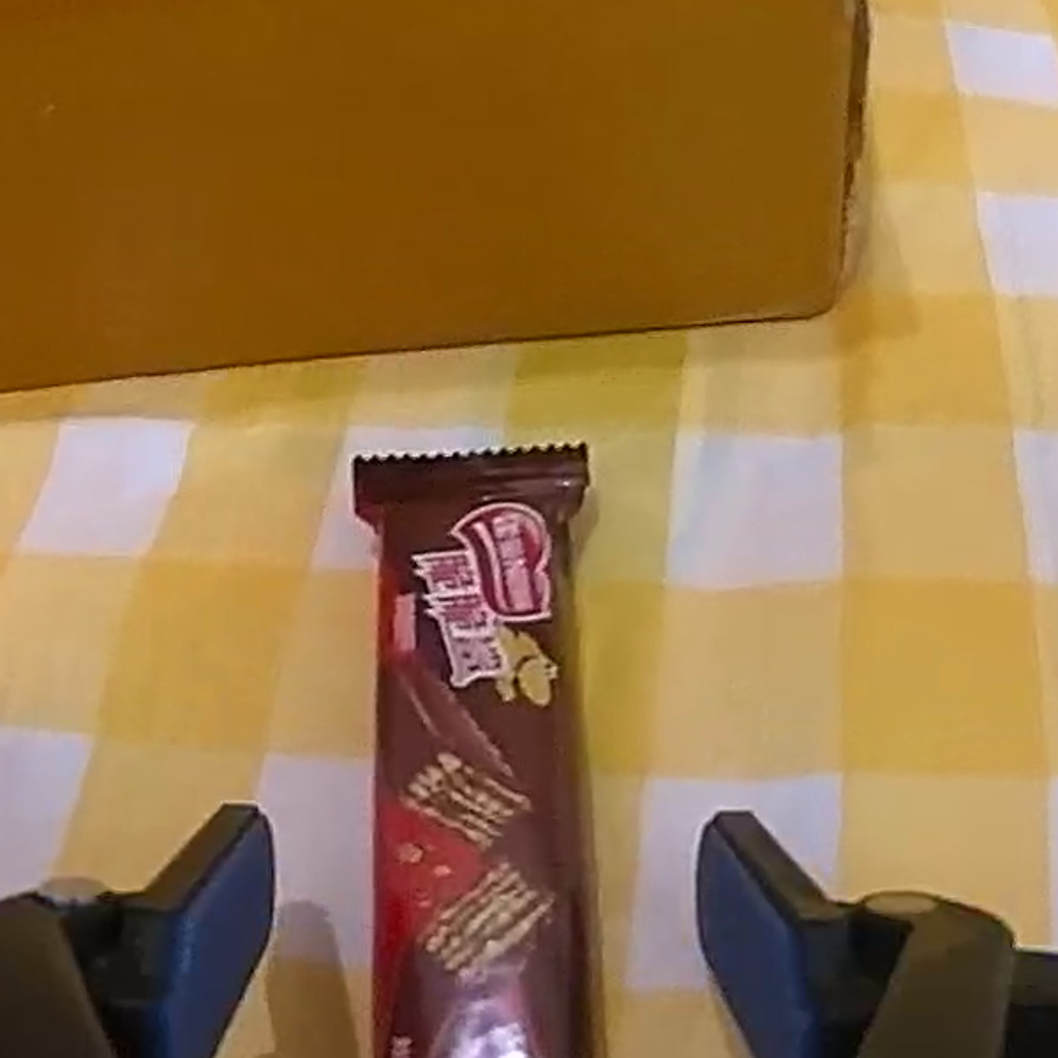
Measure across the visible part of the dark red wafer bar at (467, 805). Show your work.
Physical size ≈ 2.3 cm
Edges: (372, 807), (584, 804)
Size in pixels = √((584 - 372)² + (807 - 804)²) = 212 px
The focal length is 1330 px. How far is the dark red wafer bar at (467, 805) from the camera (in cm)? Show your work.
Depth = focal length × physical size / size in pixels = 1330 × 2.3 / 212 = 14.4 cm
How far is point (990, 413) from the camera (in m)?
0.209
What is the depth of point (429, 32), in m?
0.184
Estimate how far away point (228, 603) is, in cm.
20.9
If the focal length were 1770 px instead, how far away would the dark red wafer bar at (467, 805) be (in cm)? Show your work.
Depth = focal length × physical size / size in pixels = 1770 × 2.3 / 212 = 19.2 cm
